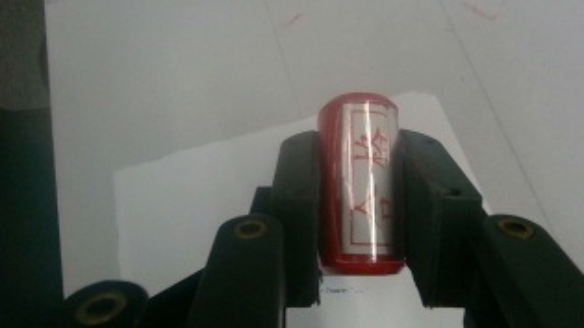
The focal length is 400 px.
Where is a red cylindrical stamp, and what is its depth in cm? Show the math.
Location: (362, 247)
Endpoints: (361, 93), (361, 273)
Apparent size = 273 - 93 = 180 px
Real size ~ 4.2 cm
Distance from the camera = focal length * real size / apparent size = 400 * 4.2 / 180 = 9.3 cm
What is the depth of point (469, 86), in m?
0.198
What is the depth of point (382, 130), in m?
0.097
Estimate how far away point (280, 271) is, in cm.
6.2
